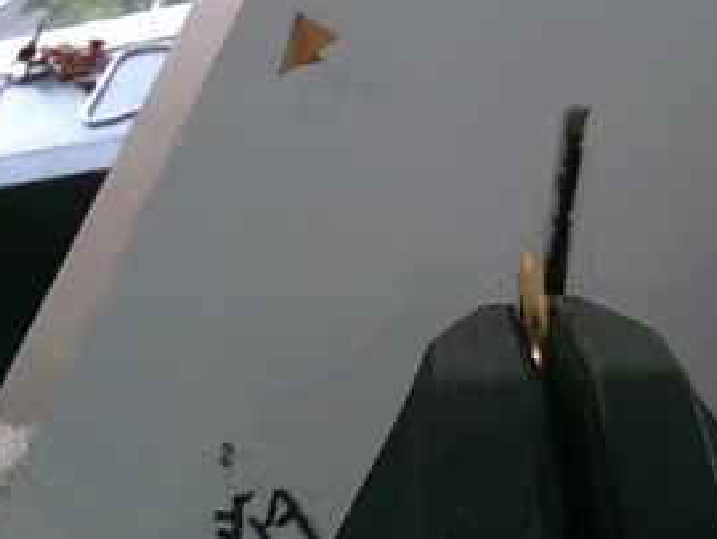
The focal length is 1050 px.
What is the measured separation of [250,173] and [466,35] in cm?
3.9

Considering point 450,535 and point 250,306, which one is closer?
point 450,535

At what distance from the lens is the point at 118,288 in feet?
0.47

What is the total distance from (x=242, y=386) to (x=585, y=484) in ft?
0.20

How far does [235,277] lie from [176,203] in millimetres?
19

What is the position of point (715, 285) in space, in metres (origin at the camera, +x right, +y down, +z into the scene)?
(0.040, 0.002, 0.115)

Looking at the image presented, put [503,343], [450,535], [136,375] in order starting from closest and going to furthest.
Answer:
[450,535], [503,343], [136,375]

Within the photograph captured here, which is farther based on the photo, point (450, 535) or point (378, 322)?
point (378, 322)

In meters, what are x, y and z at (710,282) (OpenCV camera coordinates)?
(0.039, 0.001, 0.115)

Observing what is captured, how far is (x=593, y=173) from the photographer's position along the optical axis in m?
0.13

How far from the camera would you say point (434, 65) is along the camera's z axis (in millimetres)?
157

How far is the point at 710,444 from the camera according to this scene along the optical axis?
71 millimetres

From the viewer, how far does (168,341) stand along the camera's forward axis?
0.14 metres

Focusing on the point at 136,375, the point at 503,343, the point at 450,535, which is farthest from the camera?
the point at 136,375

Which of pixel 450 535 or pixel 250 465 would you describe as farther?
pixel 250 465

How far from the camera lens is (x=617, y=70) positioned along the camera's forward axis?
14.4 centimetres

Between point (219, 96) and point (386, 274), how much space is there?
0.05m

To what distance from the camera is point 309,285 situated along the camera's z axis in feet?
0.44

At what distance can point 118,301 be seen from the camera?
142 mm

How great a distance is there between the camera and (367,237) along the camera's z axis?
136mm

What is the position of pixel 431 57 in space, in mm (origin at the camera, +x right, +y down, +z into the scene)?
(11, -32, 158)

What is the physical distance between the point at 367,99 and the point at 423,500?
0.316 ft

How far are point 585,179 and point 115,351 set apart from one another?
0.06 m
